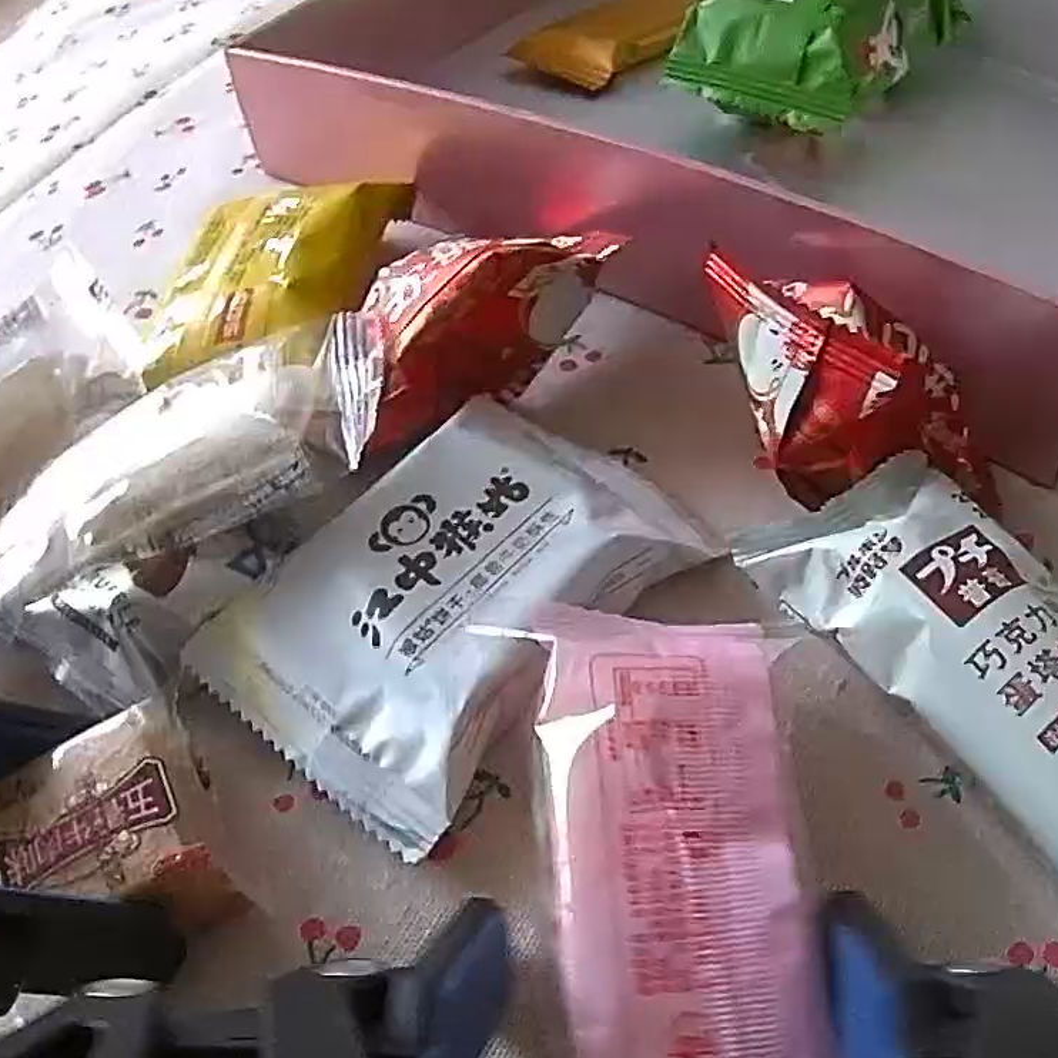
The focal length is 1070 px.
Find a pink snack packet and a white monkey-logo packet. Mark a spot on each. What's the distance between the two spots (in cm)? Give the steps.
Pink snack packet: pixel (683, 823), depth ≈ 13.0 cm
White monkey-logo packet: pixel (441, 623), depth ≈ 17.9 cm
Gap in the image plane ≈ 4.8 cm
Depth gap = 17.9 − 13.0 = 4.9 cm
Straight-line distance = √(gap in the image plane² + depth gap²) = √(4.8² + 4.9²) = 6.9 cm
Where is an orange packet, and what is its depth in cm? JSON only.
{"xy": [605, 32], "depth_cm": 30.3}
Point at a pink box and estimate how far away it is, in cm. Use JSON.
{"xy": [812, 210], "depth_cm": 19.3}
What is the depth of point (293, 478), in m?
0.18
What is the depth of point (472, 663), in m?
0.17
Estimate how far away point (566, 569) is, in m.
0.18
